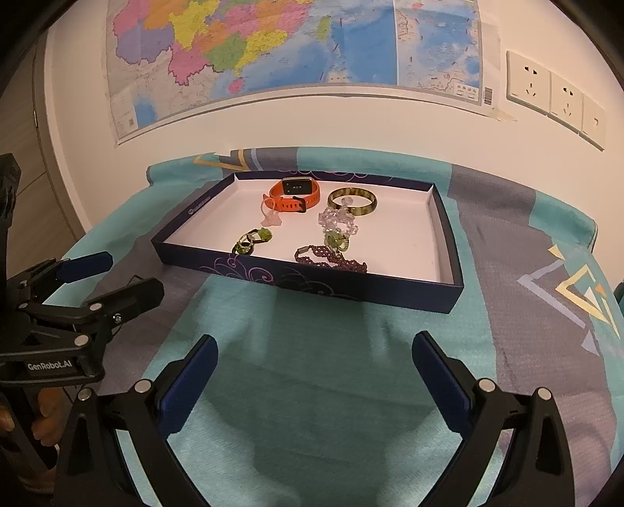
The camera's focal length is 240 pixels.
Q1. What is the depth value of the spot at (x=395, y=370)?
A1. 13.8 centimetres

Q2. If I'm looking through this camera, how far away is the spot at (x=497, y=274)?
A2. 18.7 centimetres

Q3. Length of the straight line joining the spot at (x=496, y=300) and the spot at (x=140, y=176)?
A3. 84.7 centimetres

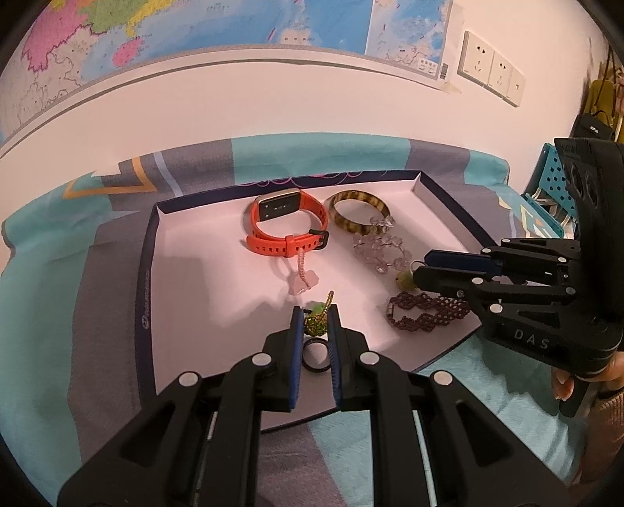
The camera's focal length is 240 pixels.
Q4. What is the depth value of the spot at (x=453, y=358)?
A4. 14.0 centimetres

Q5. If I'm looking through this camera, how far away is the spot at (x=145, y=195)?
A5. 23.2 centimetres

Q6. Length of the straight line joining the spot at (x=168, y=216) and the spot at (x=417, y=68)?
A6. 36.5 centimetres

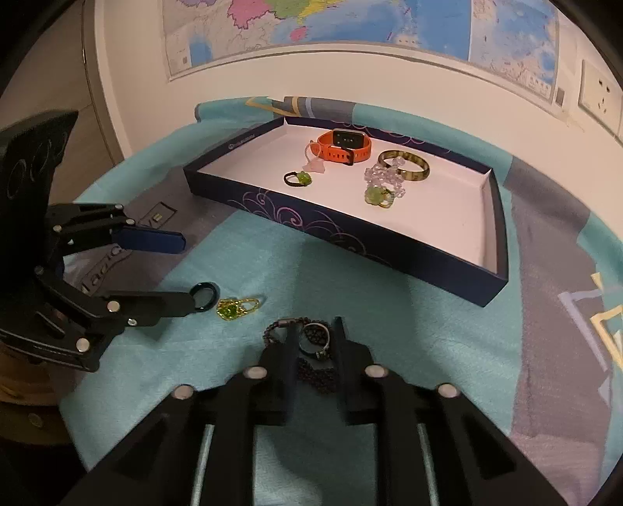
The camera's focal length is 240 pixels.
Q7. What is the depth value of the spot at (x=108, y=238)?
A7. 12.5 centimetres

Q8. If I'm looking through this camera, how far away is the spot at (x=451, y=233)?
A8. 17.6 centimetres

Q9. Length of the straight line joining the spot at (x=148, y=299) and the spot at (x=108, y=238)?
A9. 7.1 centimetres

